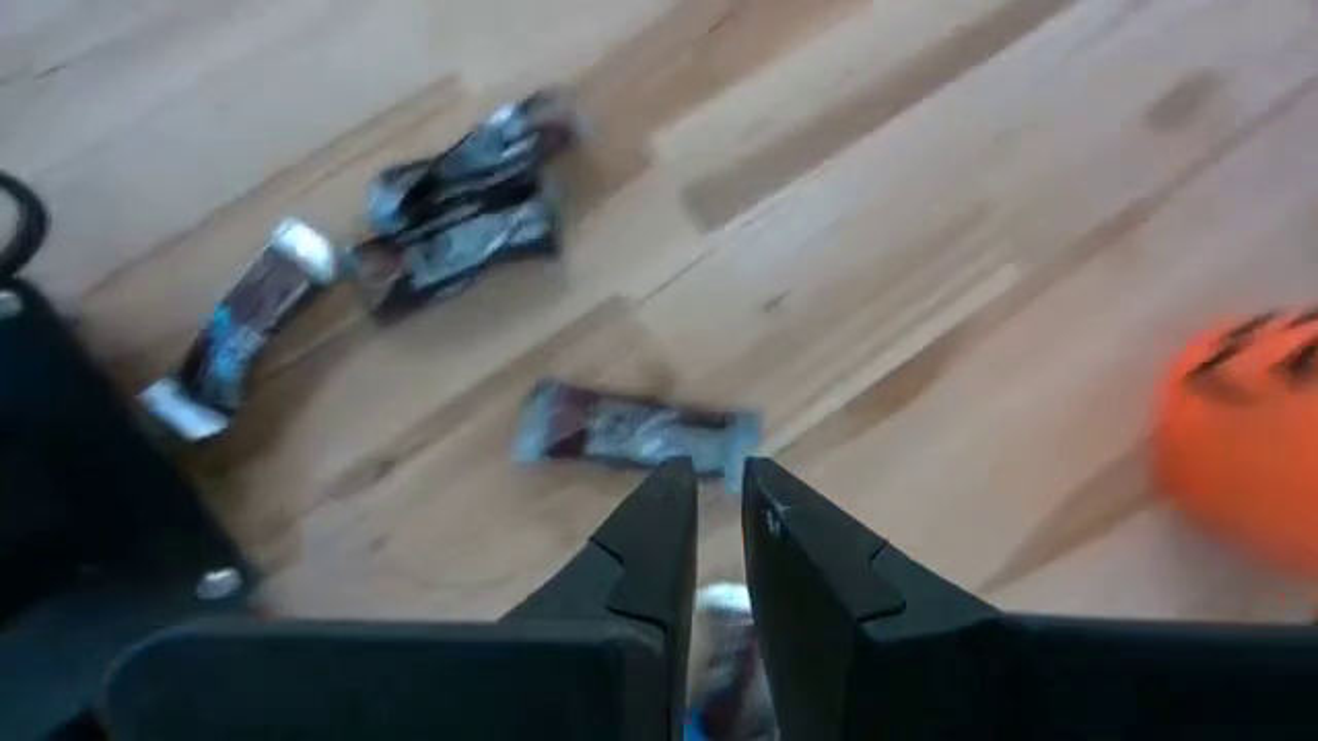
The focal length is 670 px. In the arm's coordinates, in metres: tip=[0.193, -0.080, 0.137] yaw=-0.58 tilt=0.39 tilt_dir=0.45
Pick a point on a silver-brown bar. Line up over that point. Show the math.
Silver-brown bar: at (627, 429)
Spot straight below the gripper: (612, 420)
Error right in the image ≈ 0.005 m
Error up in the image ≈ -0.003 m
Image right, in the arm's axes = (cos(yaw), sin(yaw)) = (cos(-0.58), sin(-0.58)) = (0.836, -0.548)
Image up, in the arm's axes = (-sin(yaw), cos(yaw)) = (0.548, 0.836)
Move = error right * image right + error up * image up = 0.005 * (0.836, -0.548) + (-0.003) * (0.548, 0.836) = (0.003, -0.005) m
New position = tip + move = (0.193, -0.080) + (0.003, -0.005) = (0.196, -0.085) m
Distance to move = sqrt(0.003^2 + (-0.005)^2) = 0.006 m
Lined up to begin with (within 0.02 m)? 0.006 < 0.02, so yes
